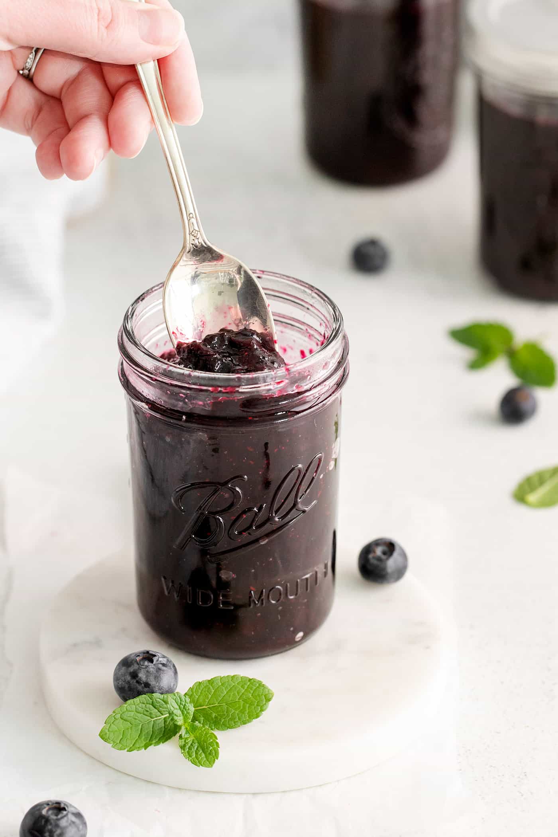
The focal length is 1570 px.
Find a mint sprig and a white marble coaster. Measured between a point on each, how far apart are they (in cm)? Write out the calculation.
Mint sprig: pixel (187, 716), depth ~ 57.9 cm
White marble coaster: pixel (308, 683), depth ~ 60.3 cm
Difference across the image ~ 4.6 cm
Depth difference = 60.3 - 57.9 = 2.4 cm
Distance = sqrt(difference across the image**2 + depth difference**2) = sqrt(4.6**2 + 2.4**2) = 5.2 cm
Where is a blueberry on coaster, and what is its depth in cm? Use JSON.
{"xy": [145, 675], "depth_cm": 58.6}
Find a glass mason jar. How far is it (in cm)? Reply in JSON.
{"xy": [236, 479], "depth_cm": 57.0}
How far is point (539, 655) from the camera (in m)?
0.647
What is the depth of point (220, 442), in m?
0.563
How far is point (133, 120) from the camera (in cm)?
63.9
